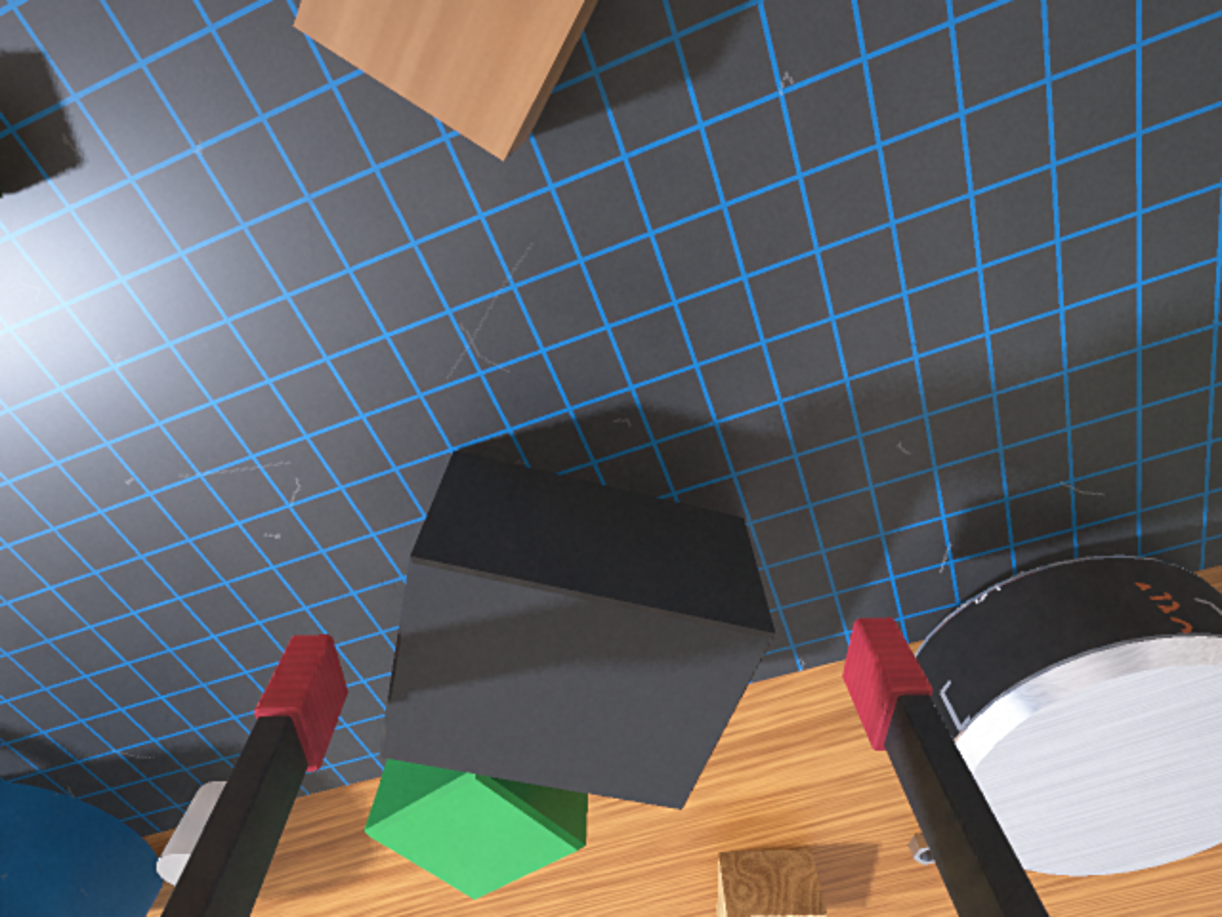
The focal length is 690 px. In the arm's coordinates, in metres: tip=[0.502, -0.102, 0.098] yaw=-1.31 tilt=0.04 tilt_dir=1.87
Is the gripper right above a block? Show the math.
Block: at (768, 885)
Where the gripper would land: (600, 558)
Error right in the image ~ 0.054 m
Error up in the image ~ -0.128 m
Image right, in the arm's axes = (cos(yaw), sin(yaw)) = (cos(-1.31), sin(-1.31)) = (0.258, -0.966)
Image up, in the arm's axes = (-sin(yaw), cos(yaw)) = (0.966, 0.258)
Move = error right * image right + error up * image up = 0.054 * (0.258, -0.966) + (-0.128) * (0.966, 0.258) = (-0.110, -0.085) m
New position = tip + move = (0.502, -0.102) + (-0.110, -0.085) = (0.392, -0.187) m
Length of the move = sqrt((-0.110)**2 + (-0.085)**2) = 0.139 m
Lined up (within 0.02 m)? 0.139 >= 0.02, so no
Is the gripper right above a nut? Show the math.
Nut: at (921, 851)
Where the gripper would land: (600, 558)
Error right in the image ~ 0.105 m
Error up in the image ~ -0.120 m
Image right, in the arm's axes = (cos(yaw), sin(yaw)) = (cos(-1.31), sin(-1.31)) = (0.258, -0.966)
Image up, in the arm's axes = (-sin(yaw), cos(yaw)) = (0.966, 0.258)
Move = error right * image right + error up * image up = 0.105 * (0.258, -0.966) + (-0.120) * (0.966, 0.258) = (-0.089, -0.132) m
New position = tip + move = (0.502, -0.102) + (-0.089, -0.132) = (0.413, -0.234) m
Length of the move = sqrt((-0.089)**2 + (-0.132)**2) = 0.159 m
Lined up (within 0.02 m)? 0.159 >= 0.02, so no
